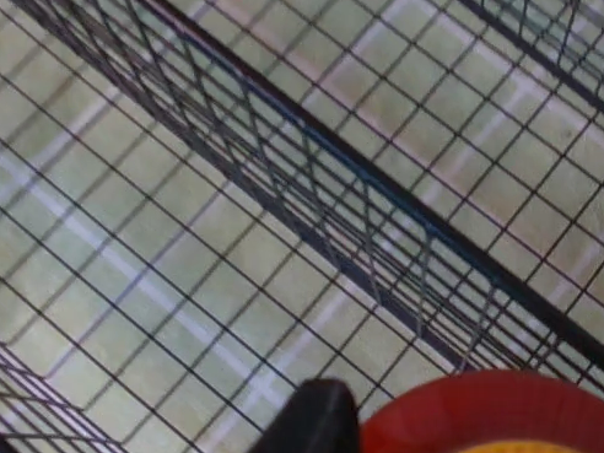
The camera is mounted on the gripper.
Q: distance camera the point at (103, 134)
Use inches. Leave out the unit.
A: 14.1
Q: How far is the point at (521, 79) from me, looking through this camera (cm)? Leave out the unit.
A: 34.3
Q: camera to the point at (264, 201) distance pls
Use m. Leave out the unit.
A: 0.344
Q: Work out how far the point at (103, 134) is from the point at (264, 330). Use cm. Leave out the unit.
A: 8.0
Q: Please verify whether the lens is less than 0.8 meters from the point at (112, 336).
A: Yes.
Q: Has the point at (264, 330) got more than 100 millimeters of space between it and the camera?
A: Yes.
